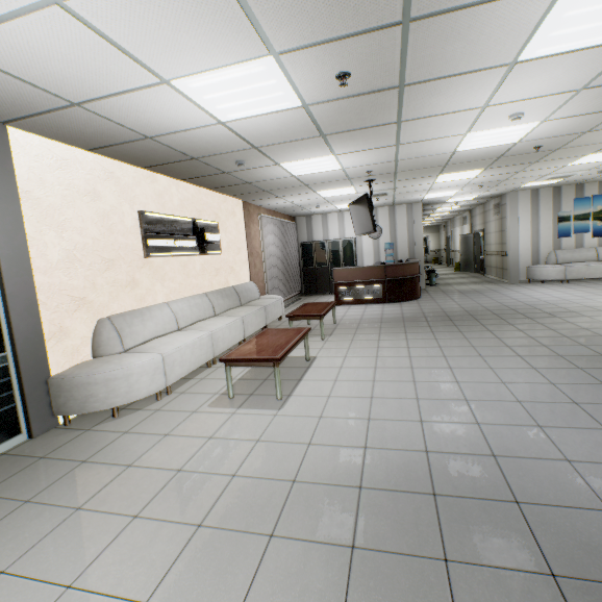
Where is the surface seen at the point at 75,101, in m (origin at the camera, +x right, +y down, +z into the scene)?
(-2.10, -1.86, 3.07)

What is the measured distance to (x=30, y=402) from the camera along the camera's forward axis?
3.60 meters

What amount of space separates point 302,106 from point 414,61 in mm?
1218

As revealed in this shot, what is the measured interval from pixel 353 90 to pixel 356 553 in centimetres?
380

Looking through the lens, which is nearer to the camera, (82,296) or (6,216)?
(6,216)

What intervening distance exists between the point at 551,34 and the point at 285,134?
9.26ft

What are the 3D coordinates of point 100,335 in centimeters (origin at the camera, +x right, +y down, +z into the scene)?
(-258, 44, 432)

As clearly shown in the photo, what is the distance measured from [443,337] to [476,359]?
1.25 meters

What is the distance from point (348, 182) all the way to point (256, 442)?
6364 millimetres

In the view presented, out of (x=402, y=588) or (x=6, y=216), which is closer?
(x=402, y=588)

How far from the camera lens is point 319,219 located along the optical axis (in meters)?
13.6

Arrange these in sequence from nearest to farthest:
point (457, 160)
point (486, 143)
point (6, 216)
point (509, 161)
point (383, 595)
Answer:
point (383, 595), point (6, 216), point (486, 143), point (457, 160), point (509, 161)

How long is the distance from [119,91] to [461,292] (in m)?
11.0

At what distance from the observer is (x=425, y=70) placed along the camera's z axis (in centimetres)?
302

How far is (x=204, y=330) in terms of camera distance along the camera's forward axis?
553 centimetres

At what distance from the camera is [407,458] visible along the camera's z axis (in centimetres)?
271

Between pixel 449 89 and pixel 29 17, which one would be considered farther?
pixel 449 89

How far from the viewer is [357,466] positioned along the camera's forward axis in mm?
2677

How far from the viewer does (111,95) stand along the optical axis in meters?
3.04

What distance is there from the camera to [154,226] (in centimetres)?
552

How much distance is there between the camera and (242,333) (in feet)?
21.5

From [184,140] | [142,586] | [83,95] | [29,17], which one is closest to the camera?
[142,586]

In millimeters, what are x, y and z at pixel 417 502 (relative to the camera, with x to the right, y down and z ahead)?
(774, 1339, 2247)
